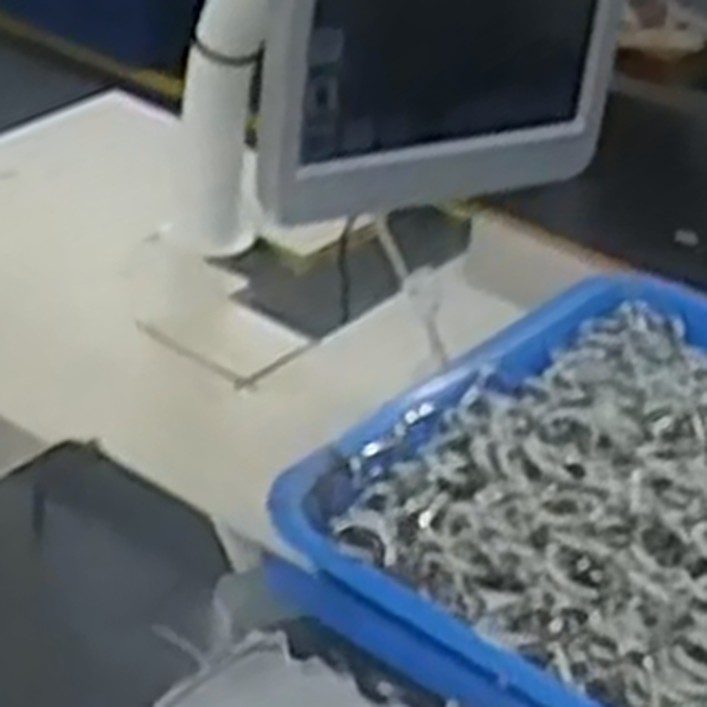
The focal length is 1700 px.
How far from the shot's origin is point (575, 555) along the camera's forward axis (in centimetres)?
62.9

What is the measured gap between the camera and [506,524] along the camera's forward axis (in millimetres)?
639

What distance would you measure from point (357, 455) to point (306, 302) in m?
0.198

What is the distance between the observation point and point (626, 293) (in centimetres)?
79.3

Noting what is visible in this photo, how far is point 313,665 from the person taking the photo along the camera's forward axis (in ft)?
1.754

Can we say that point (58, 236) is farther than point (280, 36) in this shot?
Yes

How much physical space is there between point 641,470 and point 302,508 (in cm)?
13.8

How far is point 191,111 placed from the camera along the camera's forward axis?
839mm

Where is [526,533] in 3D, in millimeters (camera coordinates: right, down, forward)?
(63, 66, 636)

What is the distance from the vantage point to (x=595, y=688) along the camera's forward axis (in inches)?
23.29

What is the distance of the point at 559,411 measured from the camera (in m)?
0.700

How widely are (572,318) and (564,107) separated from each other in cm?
12.6

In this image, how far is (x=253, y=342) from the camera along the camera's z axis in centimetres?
79.5

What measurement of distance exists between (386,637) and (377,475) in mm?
79

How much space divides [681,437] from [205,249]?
260mm

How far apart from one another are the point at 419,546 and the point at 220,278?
9.17 inches

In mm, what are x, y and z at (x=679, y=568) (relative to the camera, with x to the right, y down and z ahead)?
(117, 78, 632)

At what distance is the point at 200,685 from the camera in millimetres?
523

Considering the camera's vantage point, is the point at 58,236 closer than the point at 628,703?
No

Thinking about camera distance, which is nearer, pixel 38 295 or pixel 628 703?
pixel 628 703

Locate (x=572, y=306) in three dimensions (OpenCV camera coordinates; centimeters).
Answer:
(9.8, -2.1, 77.9)
